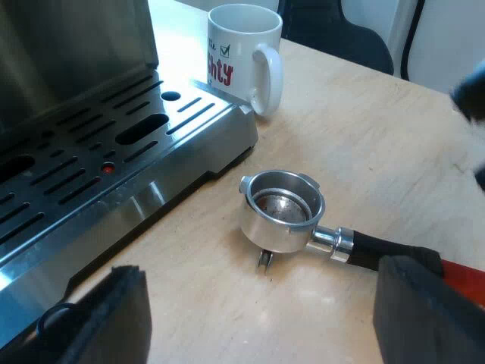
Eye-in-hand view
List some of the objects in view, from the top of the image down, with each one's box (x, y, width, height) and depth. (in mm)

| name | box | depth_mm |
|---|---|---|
| black chair | [278, 0, 115, 74] | 1134 |
| silver espresso machine | [0, 0, 258, 347] | 376 |
| white mug | [208, 4, 75, 112] | 487 |
| silver portafilter | [239, 170, 204, 107] | 347 |

